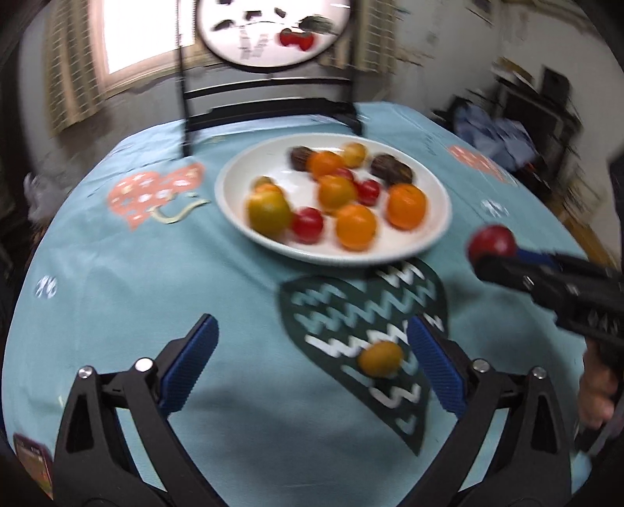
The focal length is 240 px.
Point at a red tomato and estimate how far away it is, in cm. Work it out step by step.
Position in the image: (306, 226)
Edges: (303, 243), (311, 207)
Size in the image = √((311 − 303)² + (243 − 207)²) = 37 px
Real size ≈ 3.1 cm
Distance = focal length × real size / size in the image = 240 × 3.1 / 37 = 20.1 cm
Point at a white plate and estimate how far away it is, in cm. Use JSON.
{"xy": [265, 159], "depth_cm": 30.8}
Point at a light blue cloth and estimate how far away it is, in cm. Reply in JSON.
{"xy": [272, 430], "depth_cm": 11.4}
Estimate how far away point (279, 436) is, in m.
0.111
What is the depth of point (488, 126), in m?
0.857
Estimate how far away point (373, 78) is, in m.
0.929
